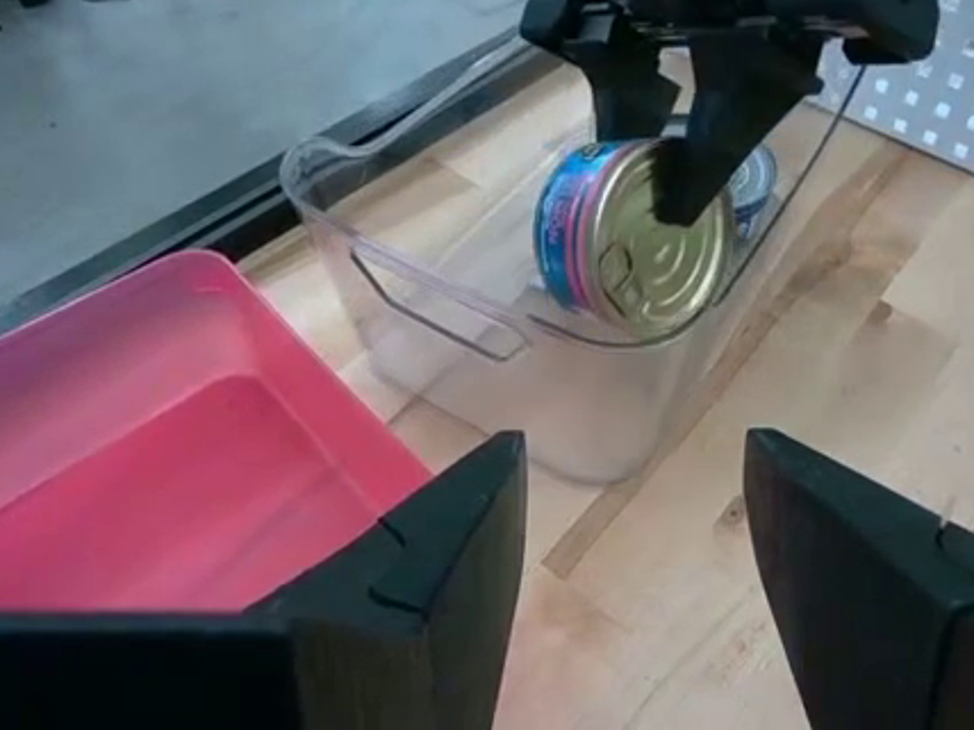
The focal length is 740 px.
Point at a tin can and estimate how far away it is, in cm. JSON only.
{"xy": [629, 267], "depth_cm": 28.5}
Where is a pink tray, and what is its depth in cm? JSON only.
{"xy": [135, 460], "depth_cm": 30.8}
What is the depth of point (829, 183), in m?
0.447
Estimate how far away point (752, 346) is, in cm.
36.1
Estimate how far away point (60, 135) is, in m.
1.853
